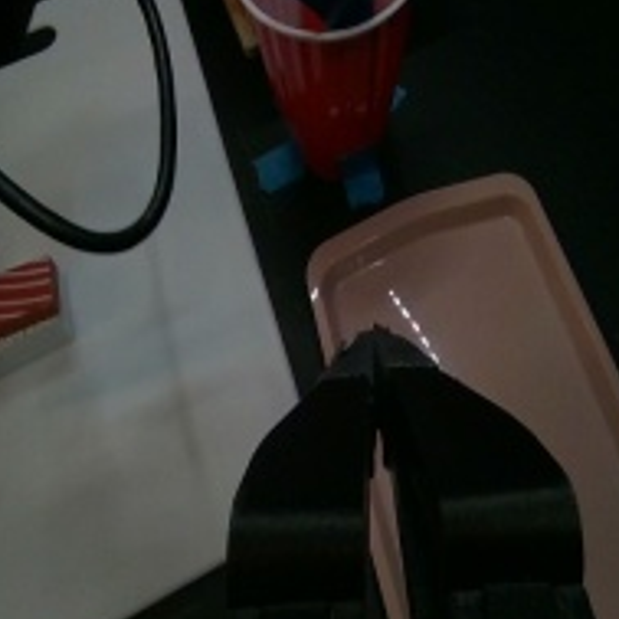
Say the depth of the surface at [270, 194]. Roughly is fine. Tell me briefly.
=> Roughly 14 inches from the viewpoint.
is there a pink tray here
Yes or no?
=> yes
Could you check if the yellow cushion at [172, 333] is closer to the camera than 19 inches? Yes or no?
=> This image doesn't seem to have a yellow cushion in it.
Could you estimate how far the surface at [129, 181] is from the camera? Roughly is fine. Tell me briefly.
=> Close to 14 inches.
